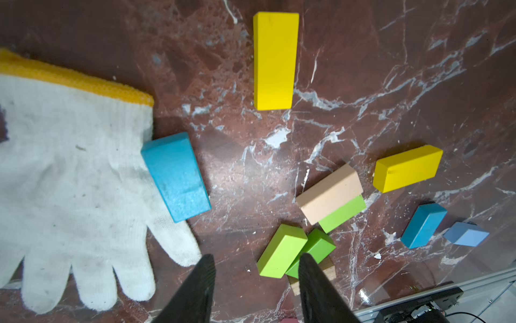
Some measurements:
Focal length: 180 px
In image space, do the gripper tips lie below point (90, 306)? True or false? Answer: False.
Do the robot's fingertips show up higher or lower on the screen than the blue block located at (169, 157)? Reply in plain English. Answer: The robot's fingertips are lower in the image.
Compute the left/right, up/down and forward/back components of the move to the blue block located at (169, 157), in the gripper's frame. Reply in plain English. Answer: The hand-frame displacement from the fingertips to the blue block located at (169, 157) is 2.3 in to the left, 1.4 in up and 1.8 in forward.
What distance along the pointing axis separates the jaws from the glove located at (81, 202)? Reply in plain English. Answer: The forward offset of the glove located at (81, 202) from the gripper's fingertips along the gripper's axis is 1.6 in.
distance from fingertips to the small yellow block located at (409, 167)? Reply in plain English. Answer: From the end effector fingertips to the small yellow block located at (409, 167) it is 6.8 in.
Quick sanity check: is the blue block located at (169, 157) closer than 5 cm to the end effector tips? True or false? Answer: false
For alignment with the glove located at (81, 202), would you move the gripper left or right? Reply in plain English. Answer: The side of the gripper that the glove located at (81, 202) is on is the left.
